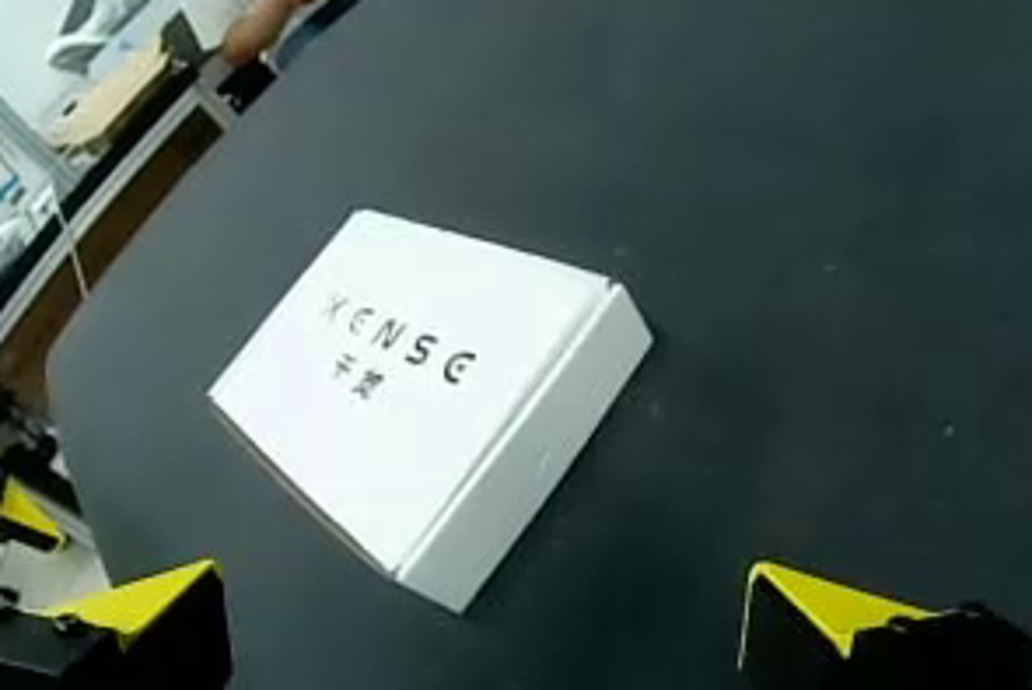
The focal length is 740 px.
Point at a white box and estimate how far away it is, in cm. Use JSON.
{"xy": [432, 373], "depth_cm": 31.4}
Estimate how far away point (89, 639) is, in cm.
7.1
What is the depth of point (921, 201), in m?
0.276
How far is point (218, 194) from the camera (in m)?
0.718
